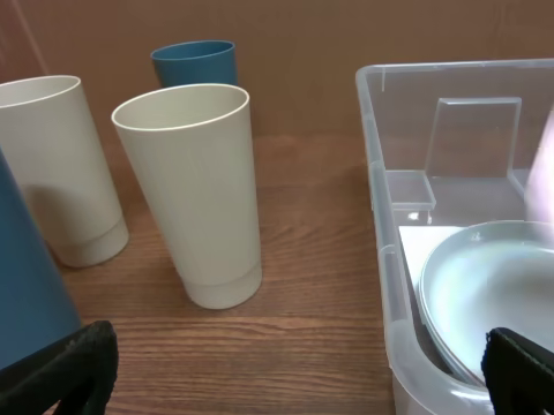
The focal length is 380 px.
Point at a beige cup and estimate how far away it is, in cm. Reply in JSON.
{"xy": [203, 195], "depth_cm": 24.3}
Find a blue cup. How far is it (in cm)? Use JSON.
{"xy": [4, 307], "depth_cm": 22.0}
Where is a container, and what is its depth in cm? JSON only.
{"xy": [455, 114], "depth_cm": 42.5}
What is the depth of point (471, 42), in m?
0.52
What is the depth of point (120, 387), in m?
0.26
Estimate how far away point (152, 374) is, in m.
0.27
